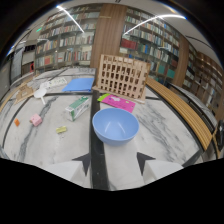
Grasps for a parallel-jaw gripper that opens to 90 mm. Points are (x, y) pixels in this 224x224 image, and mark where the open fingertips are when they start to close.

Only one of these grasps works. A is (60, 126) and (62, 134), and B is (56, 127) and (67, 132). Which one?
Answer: A

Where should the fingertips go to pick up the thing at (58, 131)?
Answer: [[54, 132], [68, 127]]

